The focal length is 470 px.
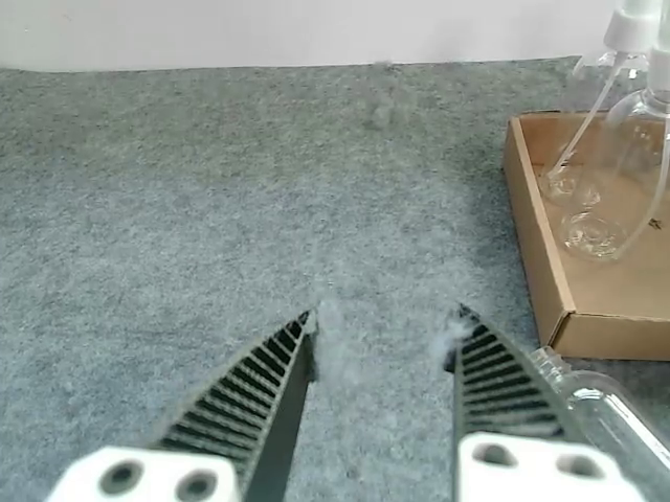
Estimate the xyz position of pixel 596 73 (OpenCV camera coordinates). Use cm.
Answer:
(13.7, -9.2, 24.8)

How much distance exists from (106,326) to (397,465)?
0.180 metres

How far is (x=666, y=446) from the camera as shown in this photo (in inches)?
8.04

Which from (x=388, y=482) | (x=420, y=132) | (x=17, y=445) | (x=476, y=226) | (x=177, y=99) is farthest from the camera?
(x=177, y=99)

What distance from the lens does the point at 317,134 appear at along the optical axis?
1.229ft

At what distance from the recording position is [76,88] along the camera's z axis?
0.452 metres

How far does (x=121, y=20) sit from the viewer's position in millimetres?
438

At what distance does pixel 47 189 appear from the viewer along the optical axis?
1.179 ft

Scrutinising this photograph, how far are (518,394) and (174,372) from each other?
204mm

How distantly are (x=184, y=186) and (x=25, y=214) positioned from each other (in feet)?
0.380

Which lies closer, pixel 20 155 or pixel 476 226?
pixel 476 226

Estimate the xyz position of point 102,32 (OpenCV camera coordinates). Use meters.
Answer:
(-0.220, -0.206, 0.449)

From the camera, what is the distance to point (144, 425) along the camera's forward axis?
0.236 metres

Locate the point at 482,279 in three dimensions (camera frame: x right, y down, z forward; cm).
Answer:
(8.5, 1.7, 27.3)

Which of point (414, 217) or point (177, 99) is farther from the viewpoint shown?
point (177, 99)

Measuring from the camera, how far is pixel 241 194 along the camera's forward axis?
1.108 ft

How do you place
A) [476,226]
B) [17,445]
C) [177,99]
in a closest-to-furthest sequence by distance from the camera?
[17,445]
[476,226]
[177,99]

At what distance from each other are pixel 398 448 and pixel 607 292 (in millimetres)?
144

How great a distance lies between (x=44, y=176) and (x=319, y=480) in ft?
1.035

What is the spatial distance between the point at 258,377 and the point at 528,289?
0.671 ft

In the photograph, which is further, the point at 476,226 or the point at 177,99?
the point at 177,99

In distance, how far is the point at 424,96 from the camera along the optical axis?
39.4cm

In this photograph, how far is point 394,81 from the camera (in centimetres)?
41.3
